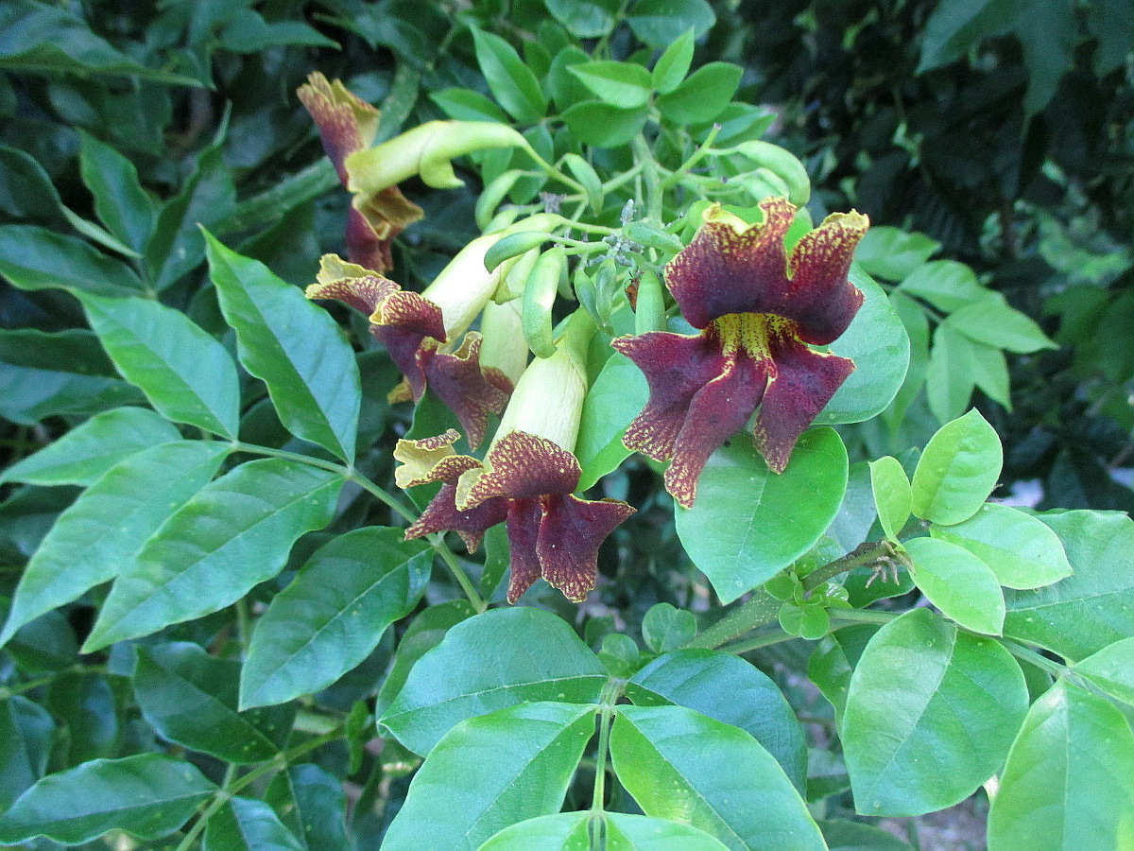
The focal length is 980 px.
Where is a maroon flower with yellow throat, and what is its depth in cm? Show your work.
Pixel: (745, 340)
Edges: (665, 488), (833, 214)
Size in the image = sqrt((833 - 665)^2 + (488 - 214)^2) = 321 px
Real size: about 5.6 cm
Distance from the camera = focal length * real size / size in the image = 980 * 5.6 / 321 = 17.1 cm
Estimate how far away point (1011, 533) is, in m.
0.169
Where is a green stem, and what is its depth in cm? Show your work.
Pixel: (770, 603)
Edges: (686, 645), (888, 543)
Size in the image = sqrt((888 - 686)^2 + (645 - 543)^2) = 226 px
Real size: about 4.4 cm
Distance from the camera = focal length * real size / size in the image = 980 * 4.4 / 226 = 19.1 cm
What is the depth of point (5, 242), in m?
0.278
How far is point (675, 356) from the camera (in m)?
0.174
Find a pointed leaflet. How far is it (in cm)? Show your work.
Pixel: (217, 547)
Edges: (84, 645), (324, 470)
Size in the image = sqrt((324 - 84)^2 + (645 - 470)^2) = 297 px
Real size: about 6.3 cm
Distance from the camera = focal length * real size / size in the image = 980 * 6.3 / 297 = 20.8 cm
